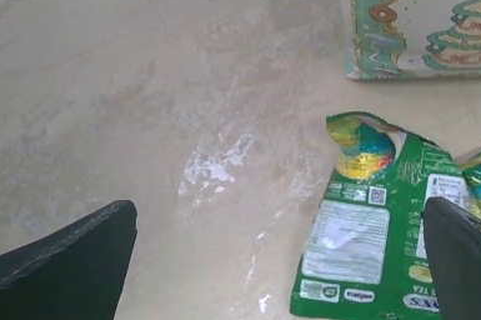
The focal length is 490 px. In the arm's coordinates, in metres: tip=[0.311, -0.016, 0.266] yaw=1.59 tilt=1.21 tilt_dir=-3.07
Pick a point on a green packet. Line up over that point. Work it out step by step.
Green packet: at (364, 274)
Spot straight below the gripper: (329, 274)
Error right in the picture ≈ 0.025 m
Error up in the picture ≈ 0.000 m
Picture right, in the arm's axes = (cos(yaw), sin(yaw)) = (cos(1.59), sin(1.59)) = (-0.019, 1.000)
Picture up, in the arm's axes = (-sin(yaw), cos(yaw)) = (-1.000, -0.019)
Move = error right × picture right + error up × picture up = 0.025 × (-0.019, 1.000) + 0.000 × (-1.000, -0.019) = (0.000, 0.025) m
New position = tip + move = (0.311, -0.016) + (0.000, 0.025) = (0.311, 0.009) m
Distance to move = √(0.000² + 0.025²) = 0.025 m
Lined up before moving (within 0.02 m)? 0.025 ≥ 0.02, so no
